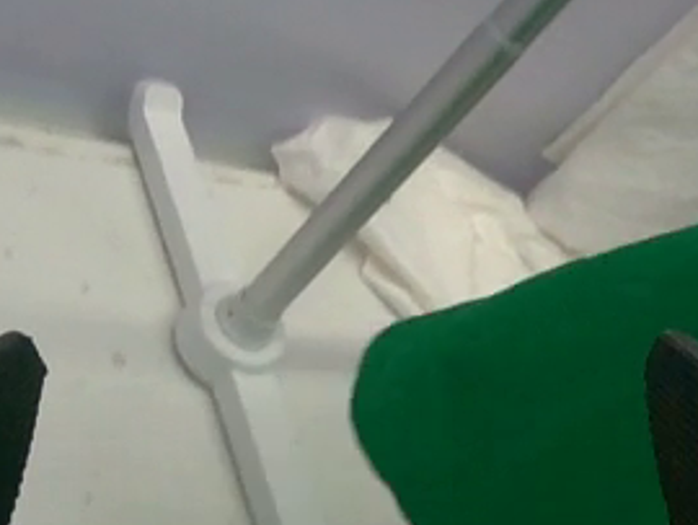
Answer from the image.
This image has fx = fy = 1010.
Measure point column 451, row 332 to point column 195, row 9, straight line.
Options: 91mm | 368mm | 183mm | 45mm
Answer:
368mm
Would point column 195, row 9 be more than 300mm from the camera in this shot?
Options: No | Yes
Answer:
Yes
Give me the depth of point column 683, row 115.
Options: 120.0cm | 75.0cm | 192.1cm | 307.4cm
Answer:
75.0cm
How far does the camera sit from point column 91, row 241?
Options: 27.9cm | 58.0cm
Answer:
58.0cm
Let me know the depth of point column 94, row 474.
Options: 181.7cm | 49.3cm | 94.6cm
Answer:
49.3cm
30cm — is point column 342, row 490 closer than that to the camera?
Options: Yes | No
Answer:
No
